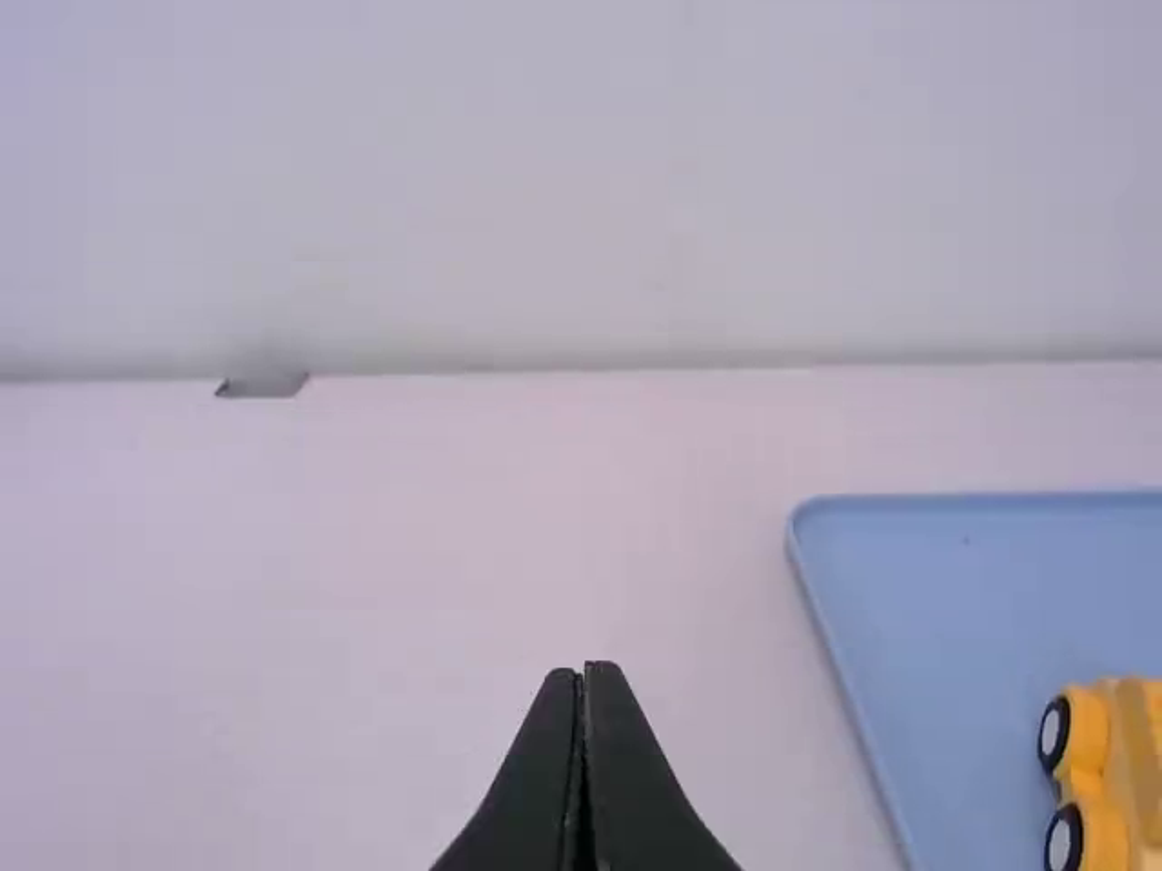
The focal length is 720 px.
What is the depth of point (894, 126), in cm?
49.7
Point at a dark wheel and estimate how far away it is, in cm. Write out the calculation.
Position in the image: (1059, 717)
Edges: (1047, 773), (1059, 696)
Span in pixels = sqrt((1059 - 1047)^2 + (773 - 696)^2) = 78 px
True span: about 3.0 cm
Distance from the camera = focal length * true span / span in pixels = 720 * 3.0 / 78 = 27.7 cm
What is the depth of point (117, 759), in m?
0.289
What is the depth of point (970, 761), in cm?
28.3
